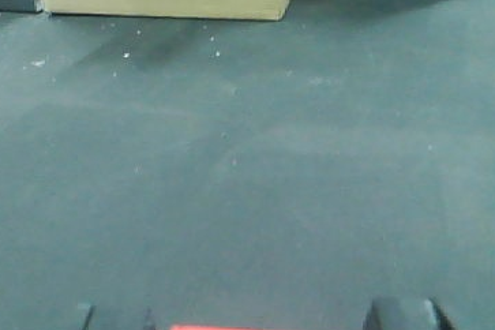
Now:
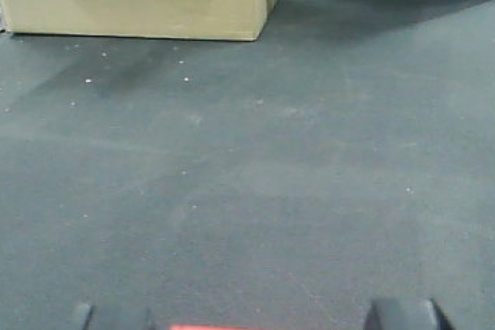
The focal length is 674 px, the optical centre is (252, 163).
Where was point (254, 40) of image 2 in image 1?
[279, 19]
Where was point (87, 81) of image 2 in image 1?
[126, 55]
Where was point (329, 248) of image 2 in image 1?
[360, 196]
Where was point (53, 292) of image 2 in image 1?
[114, 231]
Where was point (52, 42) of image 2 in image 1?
[88, 22]
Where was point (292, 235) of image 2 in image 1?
[325, 185]
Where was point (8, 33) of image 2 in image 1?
[46, 13]
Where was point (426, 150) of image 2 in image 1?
[445, 114]
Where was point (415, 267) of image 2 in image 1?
[438, 211]
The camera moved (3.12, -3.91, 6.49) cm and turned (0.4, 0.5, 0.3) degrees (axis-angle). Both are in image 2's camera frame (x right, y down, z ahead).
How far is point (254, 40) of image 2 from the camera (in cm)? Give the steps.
Same point in image 1: (279, 19)
Lens distortion: small
Corrected for the turn = (279, 19) rotated by (-0.4, -0.5, -0.3) degrees = (272, 24)
Parallax in x = 272 - 254 = 18 px
Pixels from centre = 272 - 252 = 20 px
Depth = (focal length * move right - pixels from centre * move ahead) / parallax = (674 * 3.12 - 20 * 6.49) / 18 = (2102.88 - 129.8) / 18 = 1973.08 / 18 = 109.6 cm
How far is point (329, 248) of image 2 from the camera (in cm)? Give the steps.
Same point in image 1: (360, 196)
Lens distortion: small
Corrected for the turn = (360, 196) rotated by (-0.4, -0.5, -0.3) degrees = (354, 200)
Parallax in y = 200 - 248 = -48 px
Pixels from centre = 200 - 163 = 37 px
Depth = (focal length * move down - pixels from centre * move ahead) / parallax = (674 * (-3.91) - 37 * 6.49) / (-48) = (-2635.34 - 240.13) / (-48) = -2875.47 / (-48) = 59.9 cm
